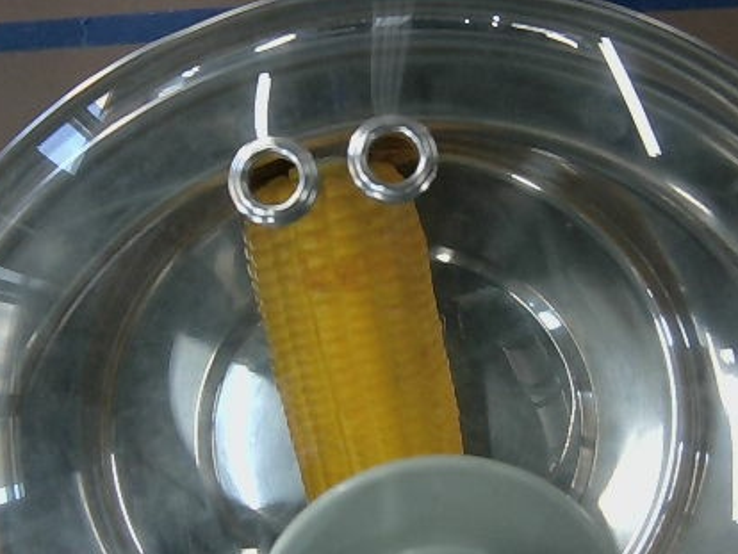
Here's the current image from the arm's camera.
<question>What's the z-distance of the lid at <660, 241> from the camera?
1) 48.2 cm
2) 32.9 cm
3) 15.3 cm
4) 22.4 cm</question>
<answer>4</answer>
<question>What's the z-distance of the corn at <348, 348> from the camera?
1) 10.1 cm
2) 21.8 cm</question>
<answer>2</answer>
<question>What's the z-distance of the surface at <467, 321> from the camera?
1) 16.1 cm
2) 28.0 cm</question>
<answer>2</answer>
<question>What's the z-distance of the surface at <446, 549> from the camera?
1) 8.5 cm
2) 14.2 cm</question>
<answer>2</answer>
